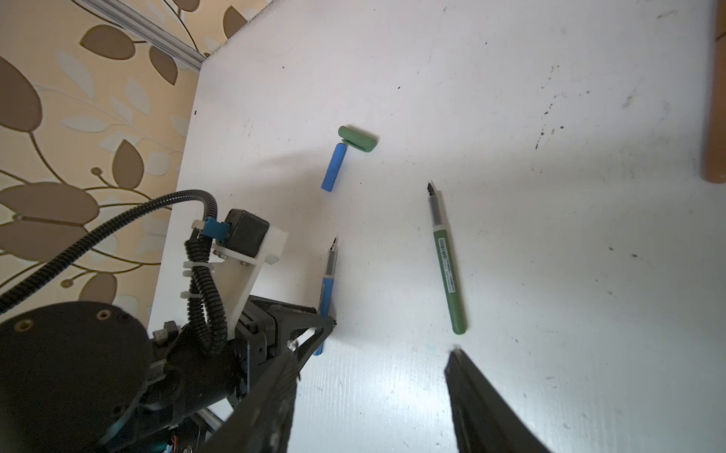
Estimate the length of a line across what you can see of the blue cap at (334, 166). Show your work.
Real span ≈ 5.9 cm
Opposite edges: (325, 190), (343, 143)
Span in pixels = √((343 - 325)² + (190 - 143)²) = 50 px
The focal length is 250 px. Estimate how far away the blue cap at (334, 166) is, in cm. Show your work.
Depth = focal length × real span / span in pixels = 250 × 5.9 / 50 = 29.5 cm
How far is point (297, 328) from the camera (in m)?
0.23
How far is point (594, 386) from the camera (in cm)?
15.8
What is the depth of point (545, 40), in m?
0.21
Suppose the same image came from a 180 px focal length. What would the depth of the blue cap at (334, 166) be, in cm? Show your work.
Depth = focal length × real span / span in pixels = 180 × 5.9 / 50 = 21.2 cm
